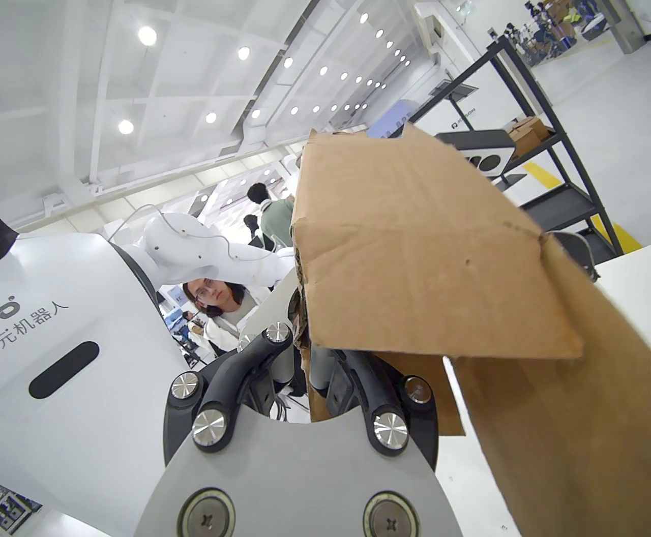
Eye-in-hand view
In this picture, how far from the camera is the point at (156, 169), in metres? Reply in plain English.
Roughly 3.5 metres.
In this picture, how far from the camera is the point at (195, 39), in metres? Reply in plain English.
Roughly 2.6 metres.
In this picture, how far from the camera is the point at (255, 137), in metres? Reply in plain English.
Roughly 4.6 metres.
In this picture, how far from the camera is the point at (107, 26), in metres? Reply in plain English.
Roughly 1.8 metres.
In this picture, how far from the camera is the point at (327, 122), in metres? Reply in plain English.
Roughly 5.5 metres.
